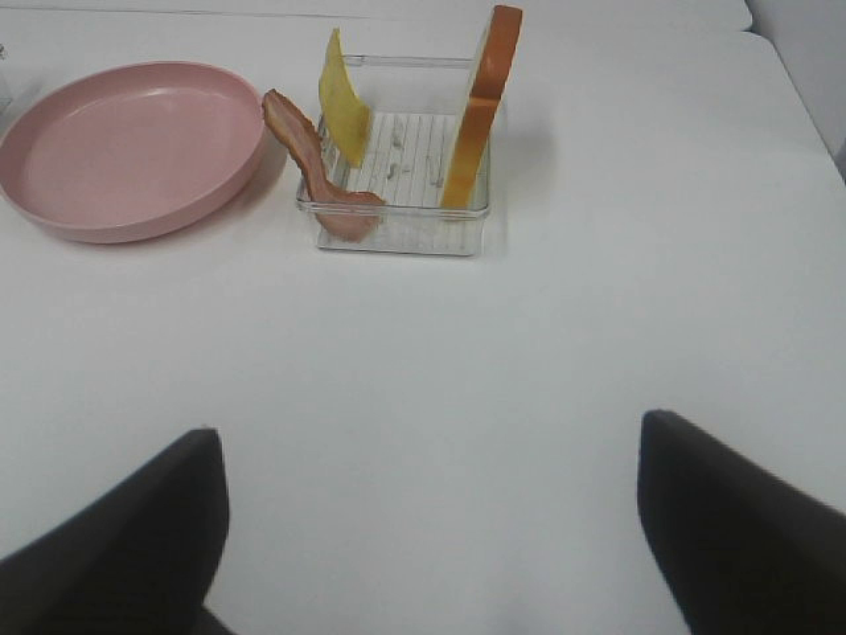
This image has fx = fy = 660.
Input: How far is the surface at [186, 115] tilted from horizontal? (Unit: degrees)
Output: 4
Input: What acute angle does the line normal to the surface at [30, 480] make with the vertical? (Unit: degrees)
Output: 0
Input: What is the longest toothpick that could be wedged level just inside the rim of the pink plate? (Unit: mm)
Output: 197
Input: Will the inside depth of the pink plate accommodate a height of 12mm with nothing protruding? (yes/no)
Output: Yes
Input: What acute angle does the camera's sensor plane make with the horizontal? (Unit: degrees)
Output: 38
